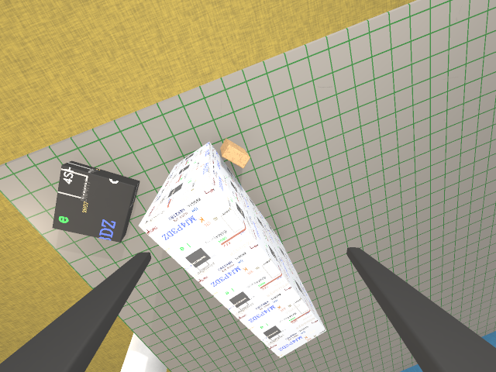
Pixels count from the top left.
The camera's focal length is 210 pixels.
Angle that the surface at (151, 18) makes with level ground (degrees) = 0°
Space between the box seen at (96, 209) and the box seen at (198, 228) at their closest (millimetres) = 51 mm
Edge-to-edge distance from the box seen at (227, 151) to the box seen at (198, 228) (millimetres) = 7 mm
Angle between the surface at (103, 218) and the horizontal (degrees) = 0°
